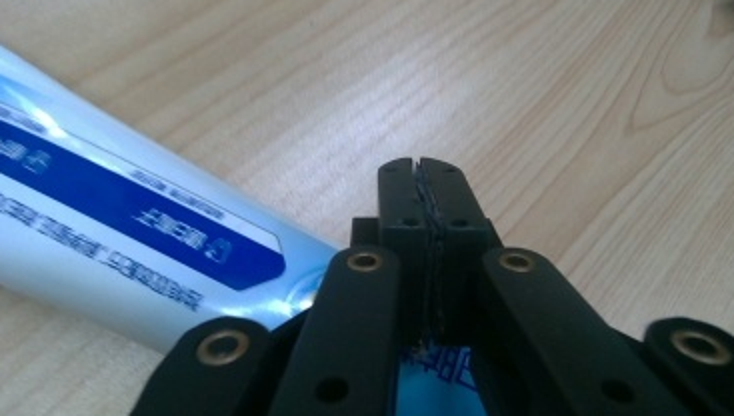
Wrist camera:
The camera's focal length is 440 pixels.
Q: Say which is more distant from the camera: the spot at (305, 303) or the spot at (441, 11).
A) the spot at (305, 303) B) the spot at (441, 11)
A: B) the spot at (441, 11)
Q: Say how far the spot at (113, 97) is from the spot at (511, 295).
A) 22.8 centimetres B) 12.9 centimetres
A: B) 12.9 centimetres
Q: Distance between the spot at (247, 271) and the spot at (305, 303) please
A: 1.4 centimetres
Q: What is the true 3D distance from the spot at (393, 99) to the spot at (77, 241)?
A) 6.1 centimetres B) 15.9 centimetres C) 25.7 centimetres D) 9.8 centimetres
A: D) 9.8 centimetres
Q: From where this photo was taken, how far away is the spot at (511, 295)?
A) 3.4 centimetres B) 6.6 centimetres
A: B) 6.6 centimetres
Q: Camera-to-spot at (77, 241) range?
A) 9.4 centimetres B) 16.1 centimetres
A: A) 9.4 centimetres
